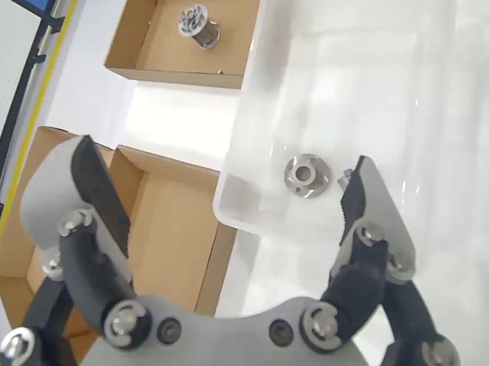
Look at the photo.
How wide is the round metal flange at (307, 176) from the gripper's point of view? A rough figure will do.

0.06 m

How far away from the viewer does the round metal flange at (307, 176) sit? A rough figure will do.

0.33 m

